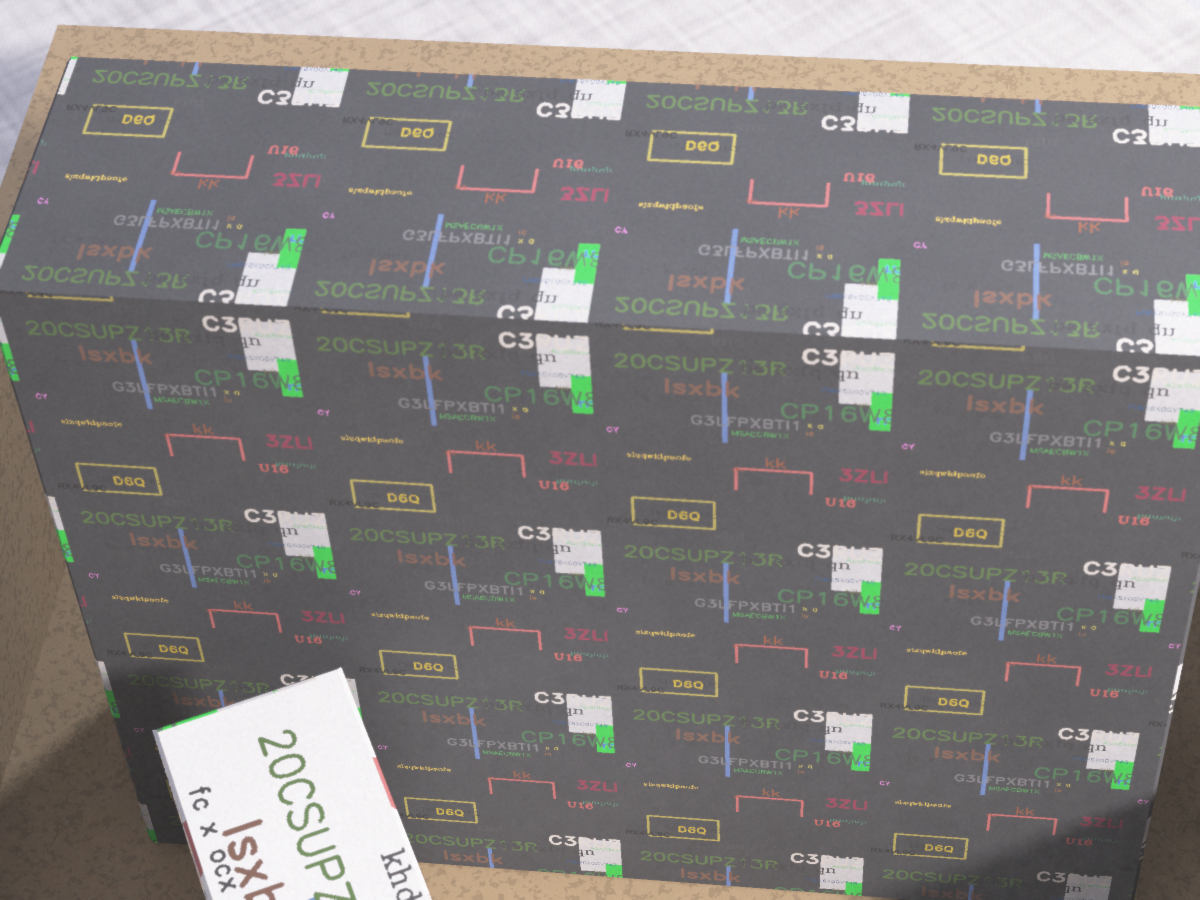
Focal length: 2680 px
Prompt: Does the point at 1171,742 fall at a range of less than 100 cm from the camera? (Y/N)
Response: Y.

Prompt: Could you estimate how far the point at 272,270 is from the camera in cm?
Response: 44.9 cm.

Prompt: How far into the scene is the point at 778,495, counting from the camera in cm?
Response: 46.6 cm.

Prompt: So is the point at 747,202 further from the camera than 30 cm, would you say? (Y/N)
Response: Y.

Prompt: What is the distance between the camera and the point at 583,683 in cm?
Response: 51.4 cm.

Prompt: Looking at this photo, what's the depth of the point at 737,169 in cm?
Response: 46.1 cm.

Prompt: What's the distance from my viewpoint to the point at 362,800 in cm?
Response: 47.2 cm.

